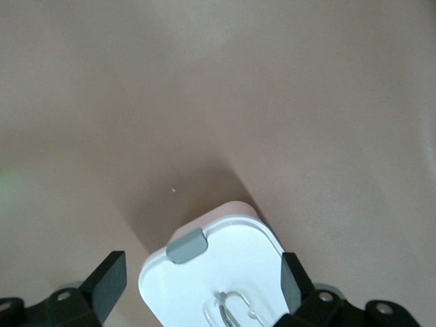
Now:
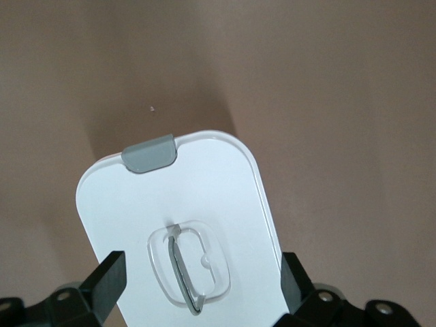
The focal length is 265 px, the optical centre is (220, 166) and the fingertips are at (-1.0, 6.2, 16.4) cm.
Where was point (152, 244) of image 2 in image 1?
[207, 310]
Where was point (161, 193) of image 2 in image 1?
[204, 273]
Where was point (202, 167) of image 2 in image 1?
[229, 246]
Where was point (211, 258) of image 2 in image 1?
[255, 309]
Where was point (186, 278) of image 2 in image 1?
out of view
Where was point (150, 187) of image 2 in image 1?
[194, 271]
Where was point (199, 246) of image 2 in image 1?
[244, 303]
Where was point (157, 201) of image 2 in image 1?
[202, 279]
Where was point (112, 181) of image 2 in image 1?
[165, 274]
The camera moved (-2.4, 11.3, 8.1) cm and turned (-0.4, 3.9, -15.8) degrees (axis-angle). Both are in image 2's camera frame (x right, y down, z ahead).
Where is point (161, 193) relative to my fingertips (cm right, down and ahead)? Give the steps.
In image 1: (204, 273)
Lens distortion: small
Without the rotation = (204, 273) rotated by (0.4, -3.9, 15.8) degrees = (157, 261)
Disparity in y = 261 − 193 = 68 px
Pixels from centre = 261 − 166 = 95 px
Depth = (focal length × move down − pixels from centre × move ahead) ÷ disparity = (265 × 11.3 − 95 × 8.1) ÷ 68 = (2994.5 − 769.5) ÷ 68 = 2225 ÷ 68 = 32.7 cm
Right of the camera = (x − centre x) × depth ÷ focal length = (161 − 220) × 32.7 ÷ 265 = -7.3 cm
Down from the camera = (y − centre y) × depth ÷ focal length = (193 − 166) × 32.7 ÷ 265 = 3.3 cm
From the fingertips = (right, down, depth) − fingertips = (-7.3, 3.3, 32.7) − (-1.0, 6.2, 16.4) = (-6.3, -2.9, 16.3) cm
Between the fingers? no
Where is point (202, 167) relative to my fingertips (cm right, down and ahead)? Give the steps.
In image 1: (229, 246)
Lens distortion: small
Without the rotation = (229, 246) rotated by (0.4, -3.9, 15.8) degrees = (189, 241)
Disparity in y = 241 − 167 = 74 px
Pixels from centre = 241 − 166 = 75 px
Depth = (focal length × move down − pixels from centre × move ahead) ÷ disparity = (265 × 11.3 − 75 × 8.1) ÷ 74 = (2994.5 − 607.5) ÷ 74 = 2387 ÷ 74 = 32.3 cm
Right of the camera = (x − centre x) × depth ÷ focal length = (202 − 220) × 32.3 ÷ 265 = -2.2 cm
Down from the camera = (y − centre y) × depth ÷ focal length = (167 − 166) × 32.3 ÷ 265 = 0.1 cm
From the fingertips = (right, down, depth) − fingertips = (-2.2, 0.1, 32.3) − (-1.0, 6.2, 16.4) = (-1.2, -6.1, 15.9) cm
Between the fingers? no
